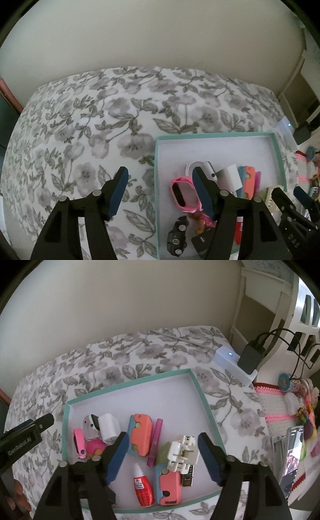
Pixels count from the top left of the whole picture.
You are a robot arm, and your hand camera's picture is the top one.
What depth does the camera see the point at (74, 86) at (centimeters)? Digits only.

35.9

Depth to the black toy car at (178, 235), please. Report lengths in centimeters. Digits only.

13.8

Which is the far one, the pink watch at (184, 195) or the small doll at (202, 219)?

pink watch

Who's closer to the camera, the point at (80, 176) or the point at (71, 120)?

point at (80, 176)

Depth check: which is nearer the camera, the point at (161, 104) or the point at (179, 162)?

point at (179, 162)

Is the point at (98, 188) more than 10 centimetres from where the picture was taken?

yep

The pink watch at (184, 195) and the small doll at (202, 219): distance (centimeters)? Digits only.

5.3

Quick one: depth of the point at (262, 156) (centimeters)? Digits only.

21.2

